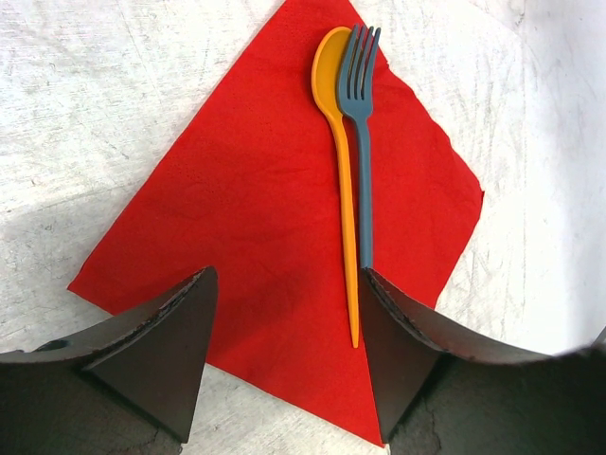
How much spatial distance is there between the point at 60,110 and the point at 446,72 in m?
0.25

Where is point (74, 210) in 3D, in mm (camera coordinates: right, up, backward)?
(-88, 8, -144)

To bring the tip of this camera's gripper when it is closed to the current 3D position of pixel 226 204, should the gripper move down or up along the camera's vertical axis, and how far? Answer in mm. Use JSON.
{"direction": "up", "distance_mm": 30}

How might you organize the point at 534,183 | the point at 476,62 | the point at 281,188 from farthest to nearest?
1. the point at 534,183
2. the point at 476,62
3. the point at 281,188

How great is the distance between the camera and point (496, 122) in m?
0.31

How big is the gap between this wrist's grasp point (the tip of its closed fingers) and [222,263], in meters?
0.04

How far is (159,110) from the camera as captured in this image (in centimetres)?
16.0

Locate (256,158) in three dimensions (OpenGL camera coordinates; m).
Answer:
(-0.022, 0.036, -0.184)

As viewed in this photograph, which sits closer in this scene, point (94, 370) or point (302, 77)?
point (94, 370)

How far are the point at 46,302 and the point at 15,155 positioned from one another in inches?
2.17

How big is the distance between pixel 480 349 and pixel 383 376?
4.2cm

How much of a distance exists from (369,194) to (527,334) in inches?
9.58

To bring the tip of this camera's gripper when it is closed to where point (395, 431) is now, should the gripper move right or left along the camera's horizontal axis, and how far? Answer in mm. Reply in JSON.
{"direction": "right", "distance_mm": 28}

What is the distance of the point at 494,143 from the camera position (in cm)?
30.6

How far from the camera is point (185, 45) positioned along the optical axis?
6.53 inches

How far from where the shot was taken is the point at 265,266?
0.617ft

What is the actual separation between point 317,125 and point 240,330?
0.12 metres

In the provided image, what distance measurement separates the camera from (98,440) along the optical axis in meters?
0.07

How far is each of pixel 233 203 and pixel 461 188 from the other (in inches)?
6.99

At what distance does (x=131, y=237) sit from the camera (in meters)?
0.15

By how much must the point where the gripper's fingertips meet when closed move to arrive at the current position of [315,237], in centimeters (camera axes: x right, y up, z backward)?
(1.3, 1.4, -5.5)

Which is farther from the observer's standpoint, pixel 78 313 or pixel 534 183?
pixel 534 183

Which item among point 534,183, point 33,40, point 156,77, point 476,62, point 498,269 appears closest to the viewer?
point 33,40

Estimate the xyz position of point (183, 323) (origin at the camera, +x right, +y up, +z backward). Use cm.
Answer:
(-3.3, -2.6, -10.6)

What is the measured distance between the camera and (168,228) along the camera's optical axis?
0.530ft

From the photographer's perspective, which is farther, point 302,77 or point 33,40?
point 302,77

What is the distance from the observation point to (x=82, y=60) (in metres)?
0.14
